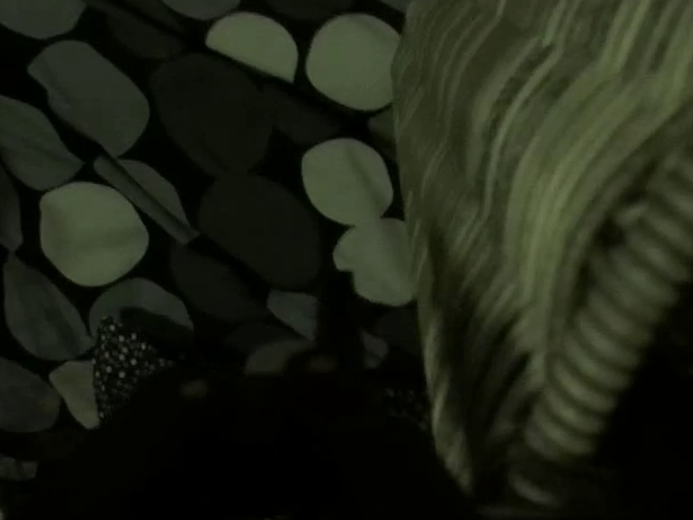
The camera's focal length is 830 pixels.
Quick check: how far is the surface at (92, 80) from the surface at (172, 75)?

Somewhere around 2.4 inches.

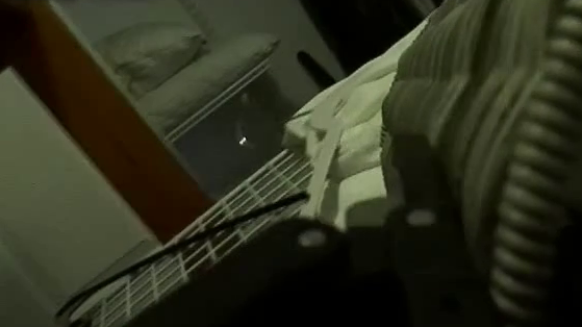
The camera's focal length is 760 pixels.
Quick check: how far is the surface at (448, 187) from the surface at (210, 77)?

Somewhere around 72.8 inches.

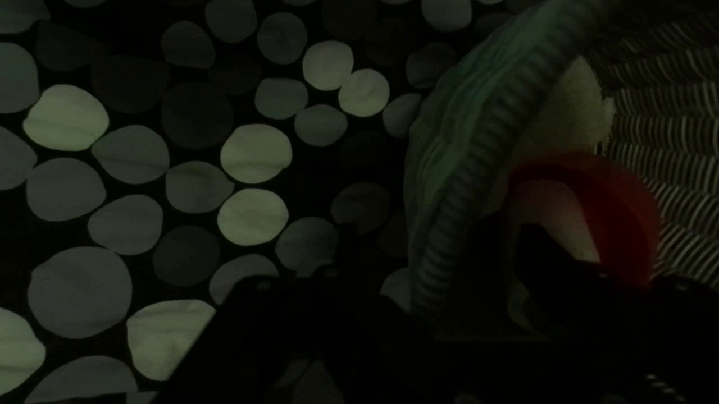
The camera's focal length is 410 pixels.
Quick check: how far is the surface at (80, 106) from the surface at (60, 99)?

Somewhere around 0.6 inches.

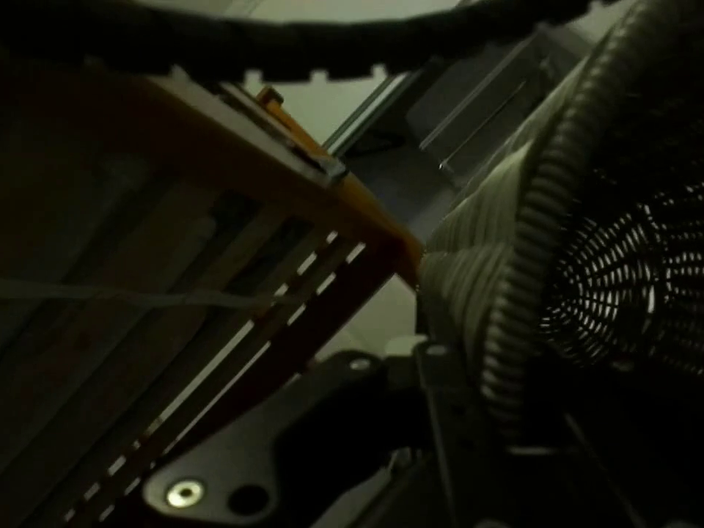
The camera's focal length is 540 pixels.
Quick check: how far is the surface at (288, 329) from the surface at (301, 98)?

Somewhere around 53.3 inches.

